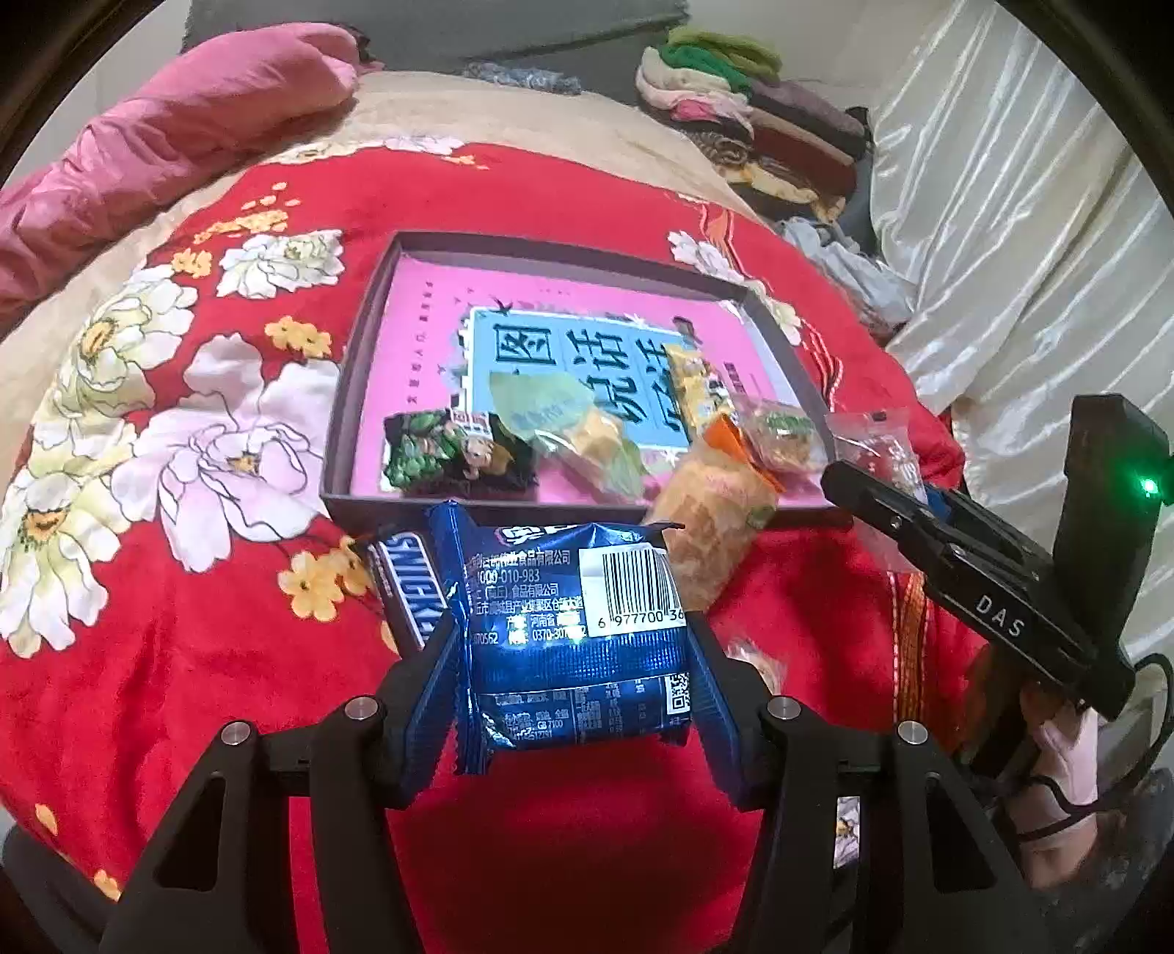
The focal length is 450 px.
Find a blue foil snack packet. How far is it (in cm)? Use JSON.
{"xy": [569, 617], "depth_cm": 10.1}
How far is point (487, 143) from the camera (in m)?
0.48
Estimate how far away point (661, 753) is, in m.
0.17
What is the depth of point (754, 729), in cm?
7.2
